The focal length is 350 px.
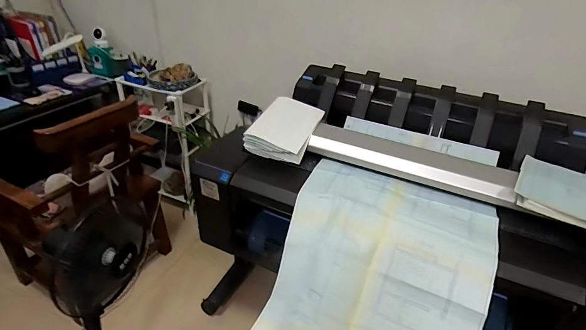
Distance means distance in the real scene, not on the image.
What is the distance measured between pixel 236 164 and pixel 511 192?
0.931 m

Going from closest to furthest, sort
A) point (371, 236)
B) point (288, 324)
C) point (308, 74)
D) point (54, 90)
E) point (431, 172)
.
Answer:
1. point (288, 324)
2. point (371, 236)
3. point (431, 172)
4. point (308, 74)
5. point (54, 90)

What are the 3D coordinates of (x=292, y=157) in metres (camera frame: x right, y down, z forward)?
(-0.001, -0.026, 1.275)

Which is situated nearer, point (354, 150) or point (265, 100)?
point (354, 150)

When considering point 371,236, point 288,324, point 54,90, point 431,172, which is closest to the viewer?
point 288,324

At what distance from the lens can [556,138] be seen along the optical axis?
4.282 feet

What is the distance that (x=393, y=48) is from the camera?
169.1cm

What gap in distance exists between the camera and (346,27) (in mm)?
2094

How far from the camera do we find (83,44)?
2031mm

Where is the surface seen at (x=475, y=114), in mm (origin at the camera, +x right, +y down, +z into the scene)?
(725, -200, 1399)

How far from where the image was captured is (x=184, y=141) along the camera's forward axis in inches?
79.27

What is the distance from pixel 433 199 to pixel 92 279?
1.079 meters

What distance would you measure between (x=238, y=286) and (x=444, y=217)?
119.3cm

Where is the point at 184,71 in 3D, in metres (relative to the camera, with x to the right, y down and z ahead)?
(-0.587, -0.506, 1.904)

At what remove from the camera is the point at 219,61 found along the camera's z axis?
7.001 ft

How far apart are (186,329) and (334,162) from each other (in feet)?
3.780

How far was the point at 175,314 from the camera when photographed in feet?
5.788

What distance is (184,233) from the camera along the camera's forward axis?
83.83 inches

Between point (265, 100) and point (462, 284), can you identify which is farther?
point (265, 100)

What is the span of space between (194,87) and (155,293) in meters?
1.138

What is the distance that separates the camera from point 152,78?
6.453 feet

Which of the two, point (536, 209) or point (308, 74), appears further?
point (308, 74)

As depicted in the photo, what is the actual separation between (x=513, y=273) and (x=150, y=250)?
1.725 meters
